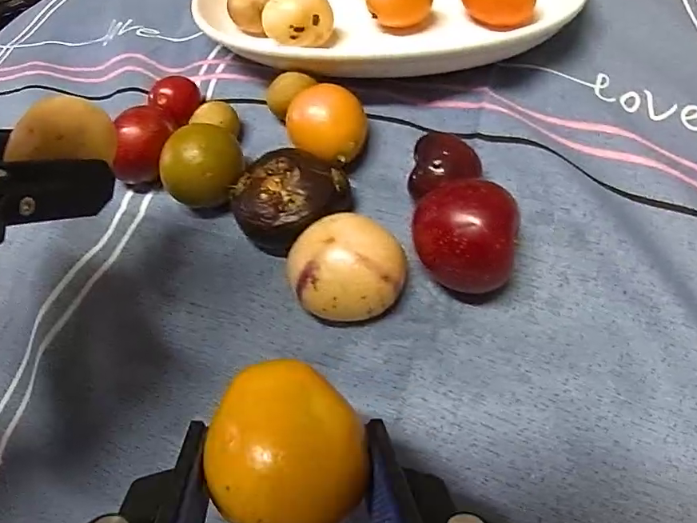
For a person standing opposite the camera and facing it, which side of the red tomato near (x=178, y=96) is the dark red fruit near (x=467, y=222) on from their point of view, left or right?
Left.
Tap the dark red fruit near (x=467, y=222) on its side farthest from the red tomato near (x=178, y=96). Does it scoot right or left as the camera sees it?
Left.
